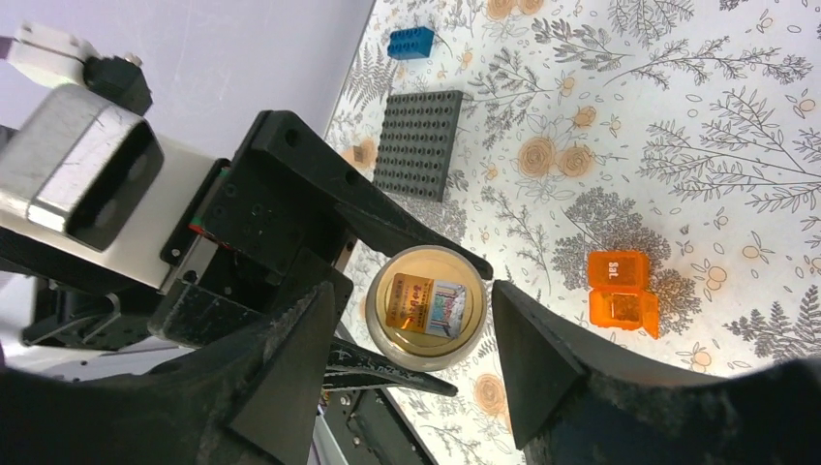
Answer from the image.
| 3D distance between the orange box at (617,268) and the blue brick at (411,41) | 14.6 inches |
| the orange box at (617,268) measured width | 1.2 inches |
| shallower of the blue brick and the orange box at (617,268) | the orange box |
